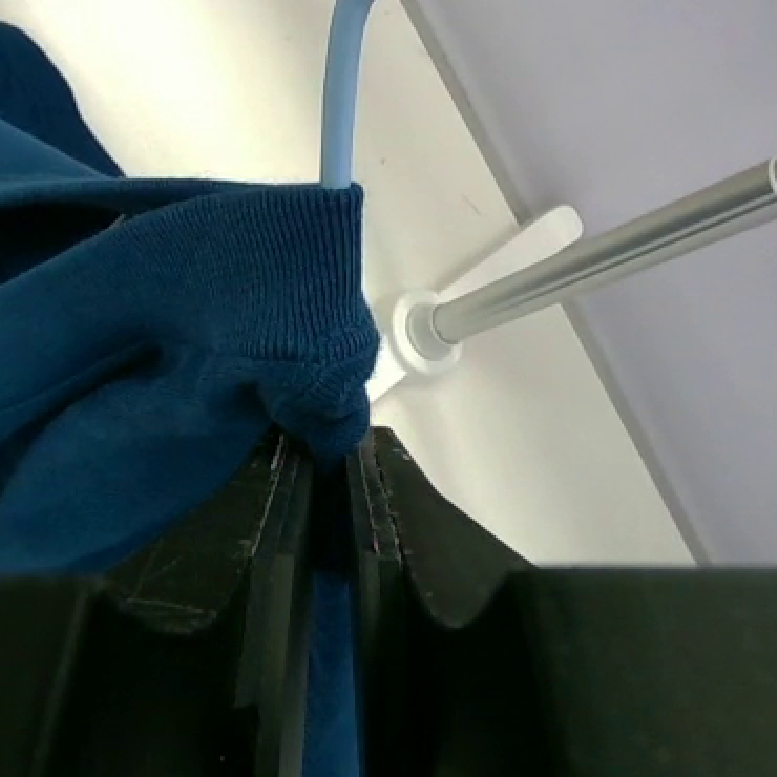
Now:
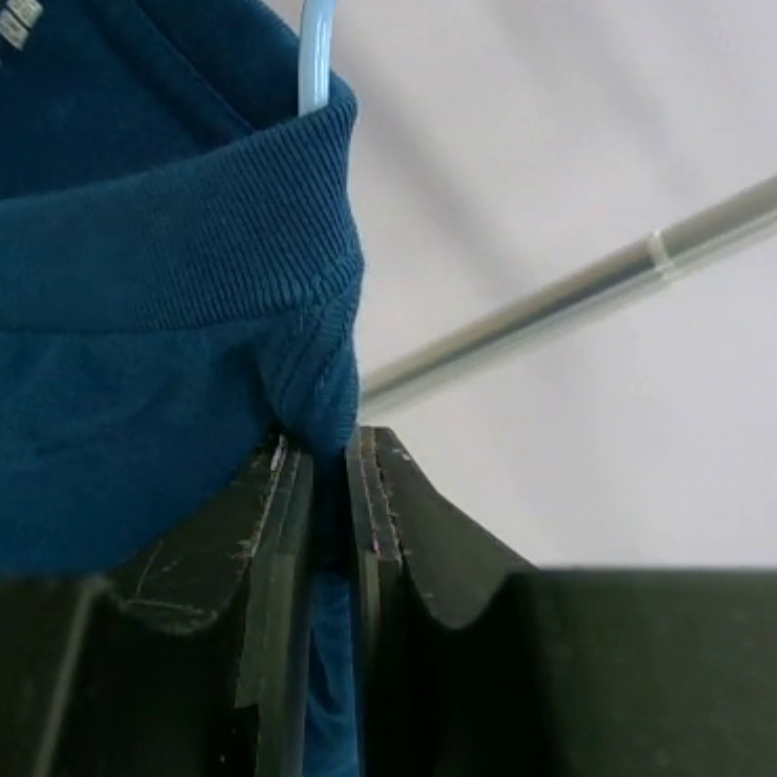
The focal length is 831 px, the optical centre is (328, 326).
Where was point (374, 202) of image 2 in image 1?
out of view
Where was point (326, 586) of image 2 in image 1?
moved
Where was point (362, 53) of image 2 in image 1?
out of view
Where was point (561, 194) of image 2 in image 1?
out of view
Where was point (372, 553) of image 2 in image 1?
on the gripper
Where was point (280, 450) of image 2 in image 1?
on the gripper
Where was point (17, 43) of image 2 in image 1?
out of view
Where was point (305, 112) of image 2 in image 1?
moved
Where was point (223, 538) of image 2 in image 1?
on the gripper
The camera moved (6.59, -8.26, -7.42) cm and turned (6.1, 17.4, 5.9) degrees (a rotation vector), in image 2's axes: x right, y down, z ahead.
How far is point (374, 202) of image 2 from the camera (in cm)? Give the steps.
Match in image 1: out of view, so can't triangulate
Depth ≈ 59.0 cm
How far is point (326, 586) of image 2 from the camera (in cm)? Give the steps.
Match in image 1: it moved, so can't triangulate
Depth ≈ 12.1 cm
